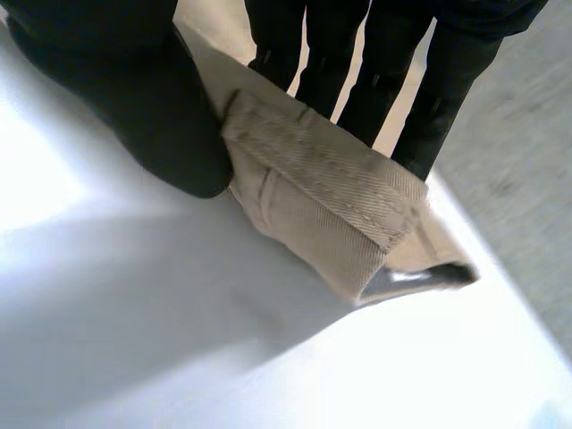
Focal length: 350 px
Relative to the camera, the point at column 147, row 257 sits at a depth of 7 inches.
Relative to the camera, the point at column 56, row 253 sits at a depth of 6 inches.
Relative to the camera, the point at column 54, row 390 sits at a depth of 5 inches.
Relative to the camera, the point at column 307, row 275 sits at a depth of 9 inches.
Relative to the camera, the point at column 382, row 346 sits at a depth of 10 inches.
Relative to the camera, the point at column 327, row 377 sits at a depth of 8 inches.
